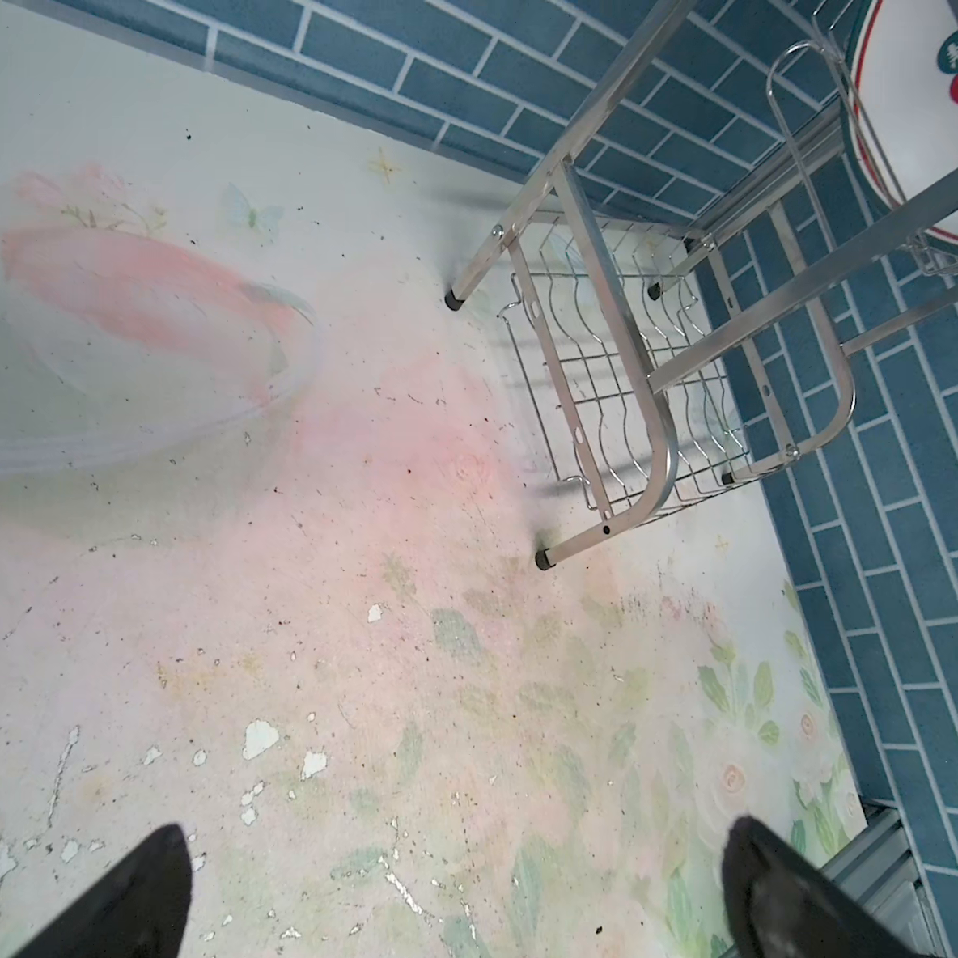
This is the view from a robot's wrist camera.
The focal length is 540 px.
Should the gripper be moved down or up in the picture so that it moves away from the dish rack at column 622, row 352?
Down

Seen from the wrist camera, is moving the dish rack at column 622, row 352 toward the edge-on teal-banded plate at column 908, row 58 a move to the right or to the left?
Right

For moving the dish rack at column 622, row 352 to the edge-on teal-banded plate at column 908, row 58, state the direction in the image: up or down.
Up

